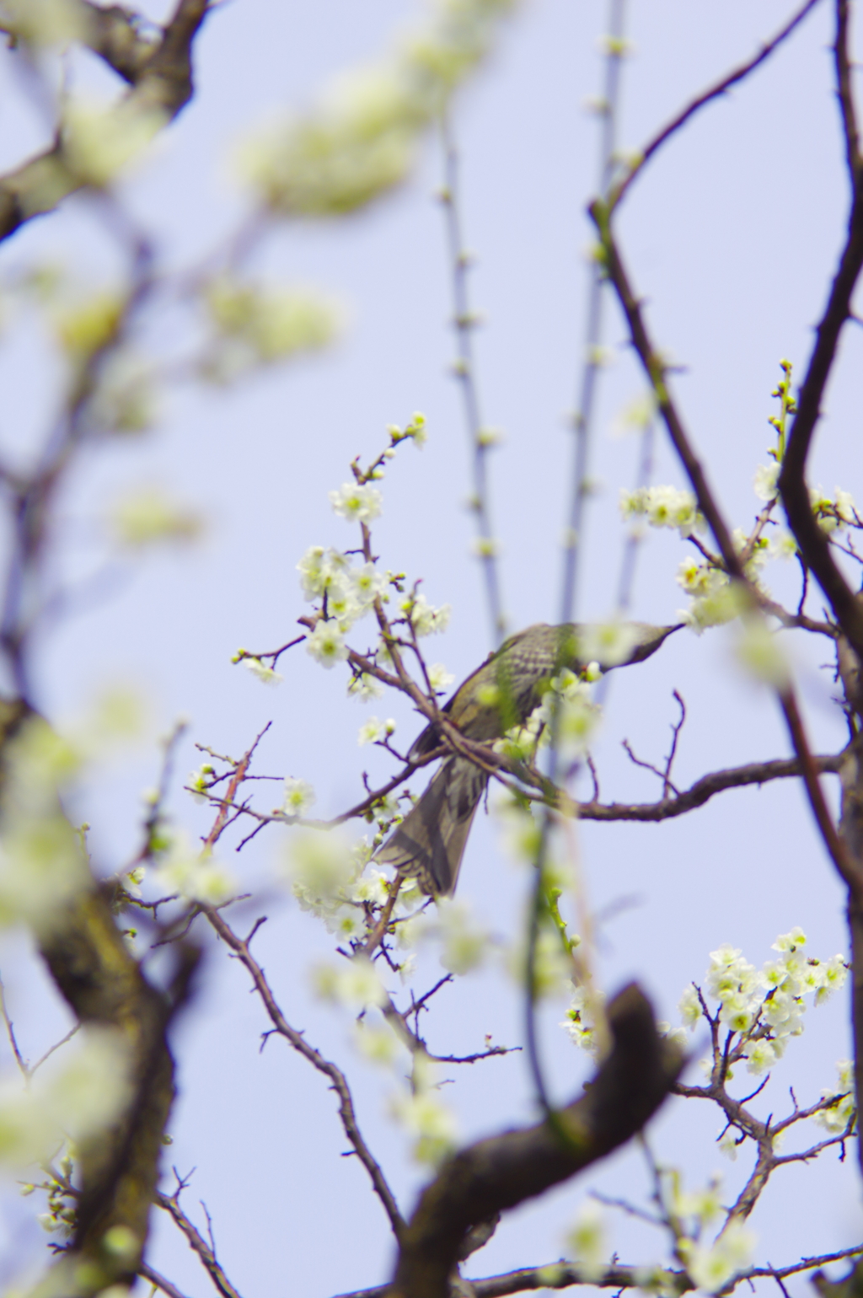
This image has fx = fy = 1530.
how far away is the dark brown branch at x=149, y=1106 from the surface at x=53, y=750
In inches, please. Leave out the unit.
=> 12.9
Which is closer: the thick branch at x=704, y=790, the dark brown branch at x=149, y=1106?
=> dark brown branch
the depth at the tree branch at x=315, y=1062 (inches)? Leave out the unit.
=> 45.8
Tell me if the surface at x=119, y=314 is nearer to the camera than 12 inches. Yes or no?
=> no
Compute the depth of the surface at x=53, y=750 in camera coordinates. In inches, please. Leave out the unit.
=> 26.8
distance camera the surface at x=25, y=857
In inches, please. Leave out the unit.
=> 26.8
Tell me the distance from the camera to the surface at x=597, y=1114. In inches, please. Leave out the unit.
=> 31.7
Distance from the thick branch at x=704, y=790 to the surface at x=119, y=314 (inches)? Leave out the unit.
=> 23.8
